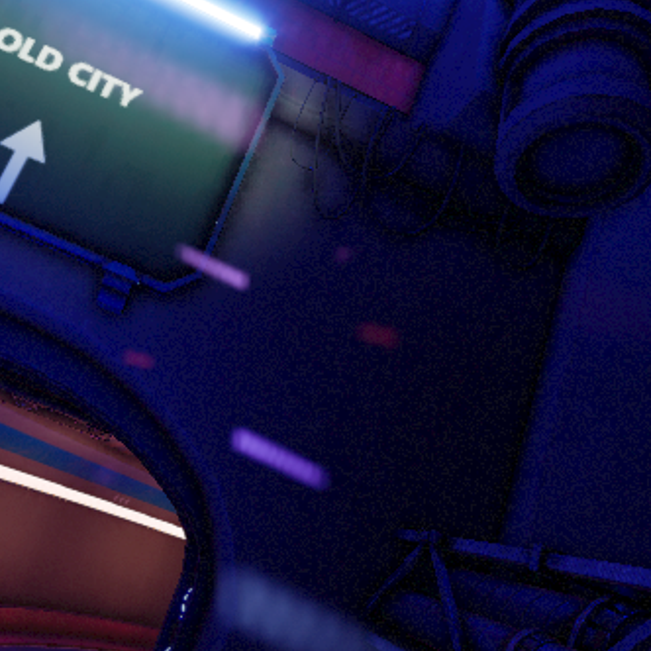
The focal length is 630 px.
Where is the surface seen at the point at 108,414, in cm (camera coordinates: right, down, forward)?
(-483, 198, 1327)

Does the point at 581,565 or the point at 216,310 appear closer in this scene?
the point at 581,565

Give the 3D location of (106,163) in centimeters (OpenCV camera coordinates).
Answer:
(-410, -299, 1130)

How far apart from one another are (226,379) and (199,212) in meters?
3.19

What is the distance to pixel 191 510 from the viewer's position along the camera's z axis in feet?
44.0

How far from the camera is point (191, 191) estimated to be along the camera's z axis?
1175cm

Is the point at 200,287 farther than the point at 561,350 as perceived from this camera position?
No

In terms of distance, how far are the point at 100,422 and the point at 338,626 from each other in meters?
7.61

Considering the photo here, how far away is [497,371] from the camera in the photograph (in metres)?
13.8

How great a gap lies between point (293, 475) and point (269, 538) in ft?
4.02

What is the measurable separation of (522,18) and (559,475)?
8759mm

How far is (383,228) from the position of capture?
13097 millimetres

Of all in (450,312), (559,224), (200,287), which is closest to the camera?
(200,287)

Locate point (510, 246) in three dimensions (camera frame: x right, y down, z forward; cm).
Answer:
(399, -173, 1472)

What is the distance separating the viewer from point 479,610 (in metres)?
10.4

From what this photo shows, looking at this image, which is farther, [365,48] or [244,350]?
[365,48]

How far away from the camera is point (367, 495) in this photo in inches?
481

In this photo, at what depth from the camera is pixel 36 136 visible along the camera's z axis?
1096cm

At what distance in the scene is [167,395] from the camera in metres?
11.3

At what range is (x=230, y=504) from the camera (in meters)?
11.3

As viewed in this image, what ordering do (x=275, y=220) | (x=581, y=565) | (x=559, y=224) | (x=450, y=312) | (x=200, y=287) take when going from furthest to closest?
(x=559, y=224) > (x=450, y=312) > (x=275, y=220) > (x=200, y=287) > (x=581, y=565)

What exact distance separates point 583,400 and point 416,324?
348 cm

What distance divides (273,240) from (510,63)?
5522 mm
